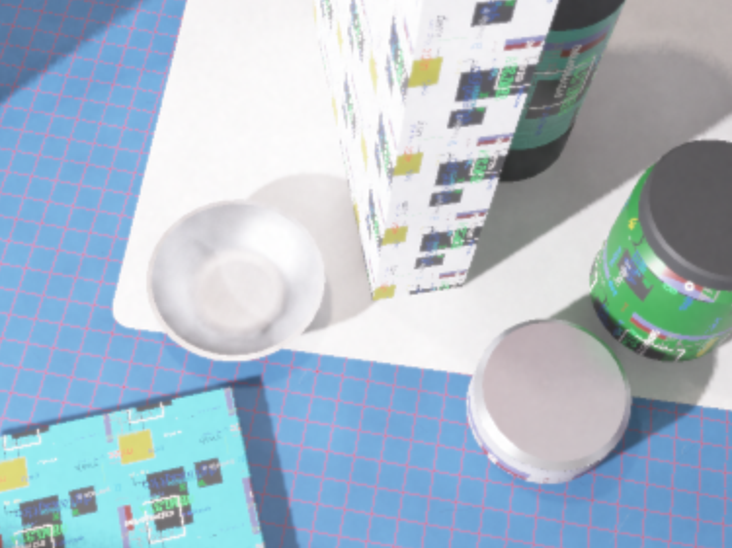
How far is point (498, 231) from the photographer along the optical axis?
0.691 meters

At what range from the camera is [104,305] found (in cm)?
65.7

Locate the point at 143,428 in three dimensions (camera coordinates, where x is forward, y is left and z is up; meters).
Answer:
(0.619, 0.117, -0.081)

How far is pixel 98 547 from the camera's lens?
0.592 m

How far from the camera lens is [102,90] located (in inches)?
28.13

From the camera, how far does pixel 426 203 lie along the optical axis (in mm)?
564

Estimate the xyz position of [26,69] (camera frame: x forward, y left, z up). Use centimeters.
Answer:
(71.8, 21.0, 12.7)

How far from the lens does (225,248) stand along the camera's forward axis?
2.195 ft

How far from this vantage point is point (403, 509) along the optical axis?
2.031ft

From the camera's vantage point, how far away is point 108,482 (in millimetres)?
606
